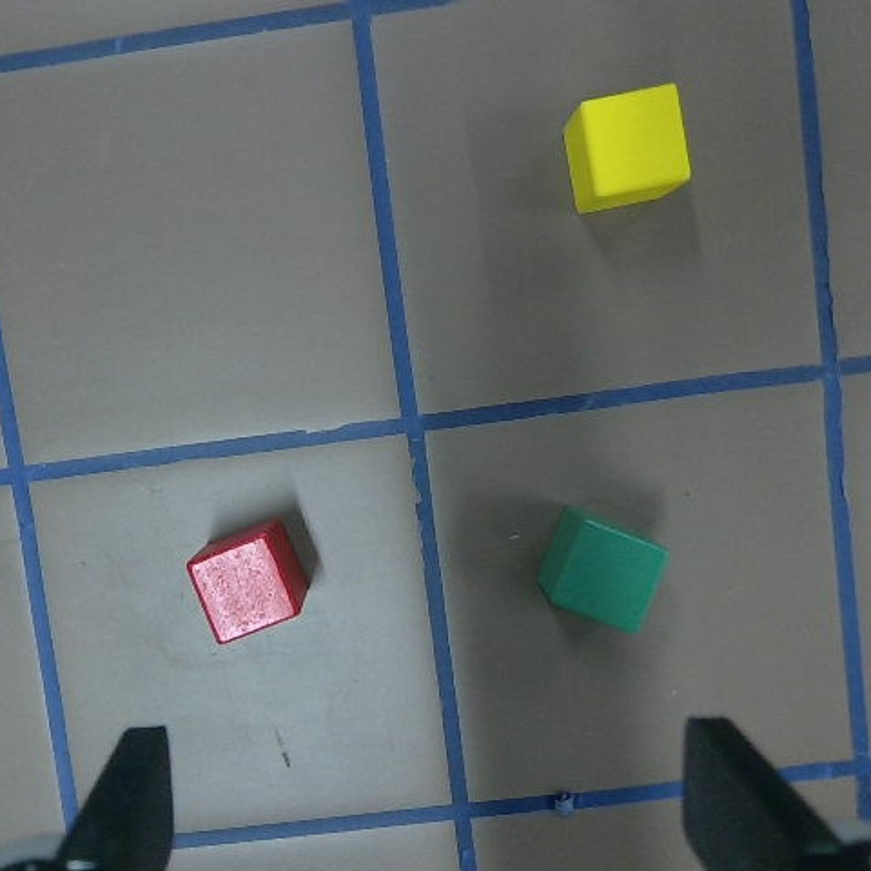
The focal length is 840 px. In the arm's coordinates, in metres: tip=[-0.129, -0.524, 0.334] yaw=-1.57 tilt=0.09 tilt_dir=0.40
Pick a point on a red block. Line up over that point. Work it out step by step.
Red block: at (251, 581)
Spot straight below the gripper: (400, 515)
Offset right in the picture ≈ -0.082 m
Offset up in the picture ≈ -0.029 m
Picture right, in the arm's axes = (cos(yaw), sin(yaw)) = (cos(-1.57), sin(-1.57)) = (0.001, -1.000)
Picture up, in the arm's axes = (-sin(yaw), cos(yaw)) = (1.000, 0.001)
Move = offset right × picture right + offset up × picture up = -0.082 × (0.001, -1.000) + (-0.029) × (1.000, 0.001) = (-0.029, 0.082) m
Goal = tip + move = (-0.129, -0.524) + (-0.029, 0.082) = (-0.158, -0.442) m
Distance to move = √((-0.029)² + 0.082²) = 0.087 m
Lined up already (within 0.02 m)? 0.087 ≥ 0.02, so no
